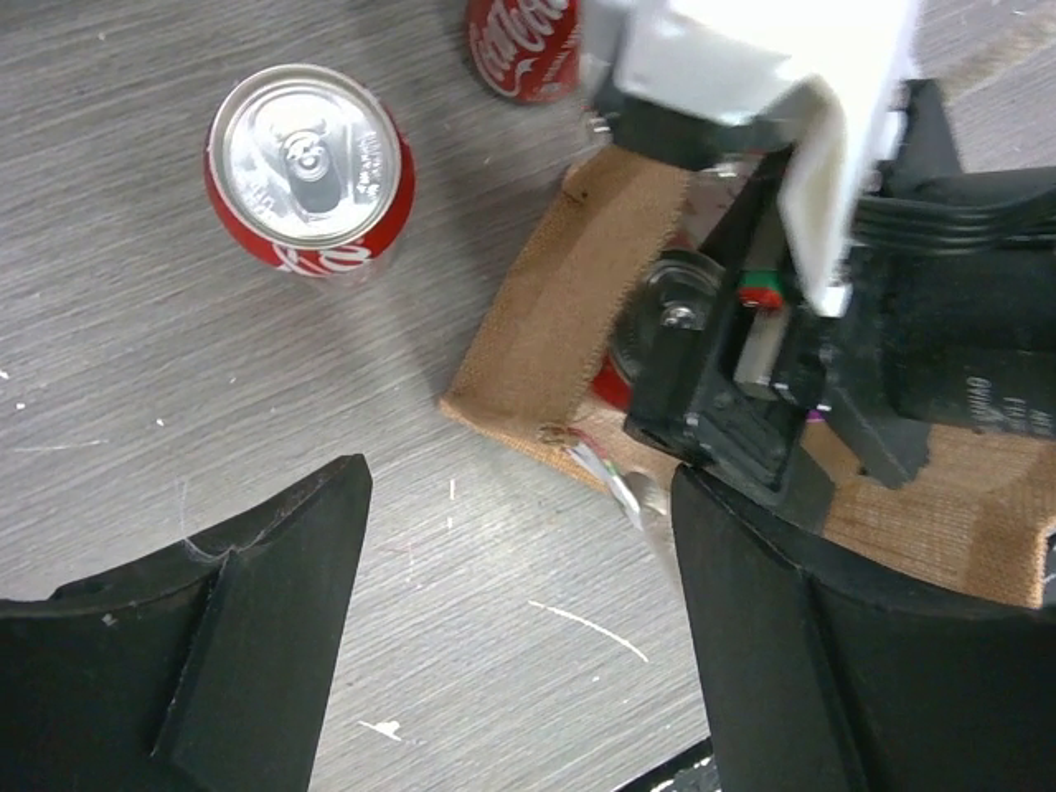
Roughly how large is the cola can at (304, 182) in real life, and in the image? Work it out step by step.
Real span ≈ 6.1 cm
Opposite edges: (271, 264), (348, 78)
Apparent span = √((348 - 271)² + (264 - 78)²) = 201 px
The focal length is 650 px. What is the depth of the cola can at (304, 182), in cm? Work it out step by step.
Depth = focal length × real span / apparent span = 650 × 6.1 / 201 = 19.7 cm
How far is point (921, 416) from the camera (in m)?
0.144
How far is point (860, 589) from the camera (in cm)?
7.7
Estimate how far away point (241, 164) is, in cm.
18.8
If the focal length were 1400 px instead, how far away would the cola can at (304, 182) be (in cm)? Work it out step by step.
Depth = focal length × real span / apparent span = 1400 × 6.1 / 201 = 42.5 cm
